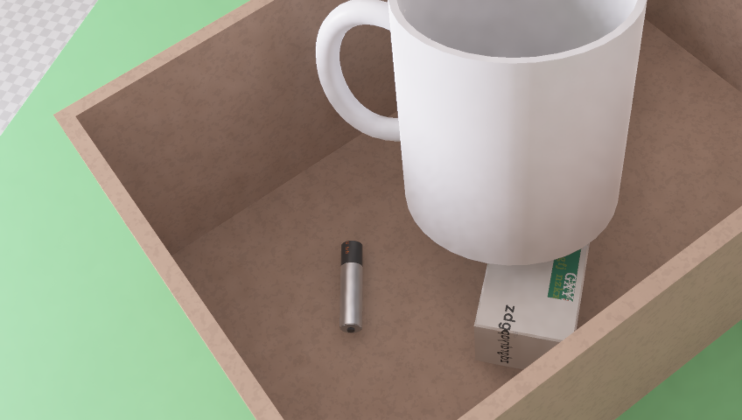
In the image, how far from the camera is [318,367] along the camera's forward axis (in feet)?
1.362

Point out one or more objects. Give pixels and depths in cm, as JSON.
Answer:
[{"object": "battery", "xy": [351, 287], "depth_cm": 42.3}]

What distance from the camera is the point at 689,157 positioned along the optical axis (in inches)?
17.78

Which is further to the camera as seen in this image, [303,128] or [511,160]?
[303,128]

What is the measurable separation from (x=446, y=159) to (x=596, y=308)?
12.5 cm

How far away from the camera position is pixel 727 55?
461 millimetres

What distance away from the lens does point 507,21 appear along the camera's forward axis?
1.273ft

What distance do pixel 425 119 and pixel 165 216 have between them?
157 millimetres

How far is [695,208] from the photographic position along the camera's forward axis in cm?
43.6

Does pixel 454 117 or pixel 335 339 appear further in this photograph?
pixel 335 339

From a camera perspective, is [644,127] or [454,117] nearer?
[454,117]

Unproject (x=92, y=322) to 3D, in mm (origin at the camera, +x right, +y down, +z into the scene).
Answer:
(-136, 55, 444)

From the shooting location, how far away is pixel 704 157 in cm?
45.1

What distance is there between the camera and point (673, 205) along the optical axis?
1.439 ft

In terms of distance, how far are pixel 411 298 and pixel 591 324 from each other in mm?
150

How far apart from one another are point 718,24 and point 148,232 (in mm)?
301

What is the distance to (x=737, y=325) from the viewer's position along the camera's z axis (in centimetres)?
40.6

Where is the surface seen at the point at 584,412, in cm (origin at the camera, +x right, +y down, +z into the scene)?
(8.0, 7.6, 34.3)
